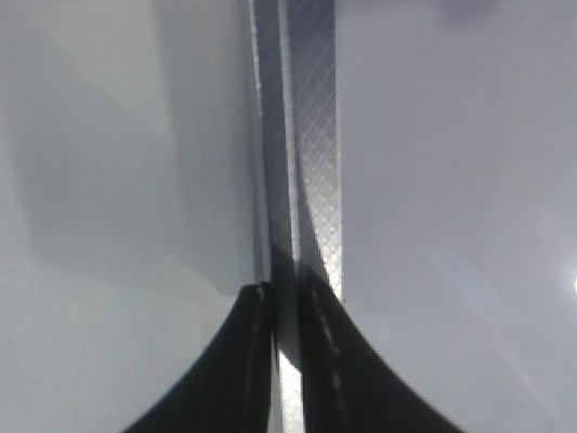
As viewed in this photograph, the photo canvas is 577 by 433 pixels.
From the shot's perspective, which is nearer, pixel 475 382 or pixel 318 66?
pixel 318 66

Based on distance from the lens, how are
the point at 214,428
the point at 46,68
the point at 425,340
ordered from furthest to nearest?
the point at 425,340
the point at 46,68
the point at 214,428

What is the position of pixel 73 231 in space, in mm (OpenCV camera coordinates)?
(-45, 3, 111)

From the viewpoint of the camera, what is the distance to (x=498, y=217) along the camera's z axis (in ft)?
0.394

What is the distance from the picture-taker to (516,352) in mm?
140

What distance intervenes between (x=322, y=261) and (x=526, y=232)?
4.8 centimetres

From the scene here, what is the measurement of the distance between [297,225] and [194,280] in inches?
1.08

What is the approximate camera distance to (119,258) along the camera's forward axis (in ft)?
0.379

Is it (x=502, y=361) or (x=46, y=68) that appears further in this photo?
(x=502, y=361)

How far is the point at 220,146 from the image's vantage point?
0.103m

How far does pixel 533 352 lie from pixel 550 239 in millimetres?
33

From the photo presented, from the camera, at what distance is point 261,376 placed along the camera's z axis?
0.281ft

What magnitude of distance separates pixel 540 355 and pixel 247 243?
0.085 m

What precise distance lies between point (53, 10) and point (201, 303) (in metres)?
0.068

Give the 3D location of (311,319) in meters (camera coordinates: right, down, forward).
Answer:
(0.004, 0.019, 0.100)

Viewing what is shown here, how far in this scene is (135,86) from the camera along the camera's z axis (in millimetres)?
100

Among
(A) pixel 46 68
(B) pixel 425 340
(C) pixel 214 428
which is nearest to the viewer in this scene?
(C) pixel 214 428

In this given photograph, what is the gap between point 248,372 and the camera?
8.3 cm

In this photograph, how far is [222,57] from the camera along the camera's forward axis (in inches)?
3.75

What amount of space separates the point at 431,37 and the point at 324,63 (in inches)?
0.84

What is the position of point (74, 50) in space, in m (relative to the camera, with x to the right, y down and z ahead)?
(-0.039, -0.030, 0.095)

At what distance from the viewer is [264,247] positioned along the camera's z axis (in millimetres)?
114

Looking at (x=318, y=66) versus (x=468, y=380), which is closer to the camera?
(x=318, y=66)
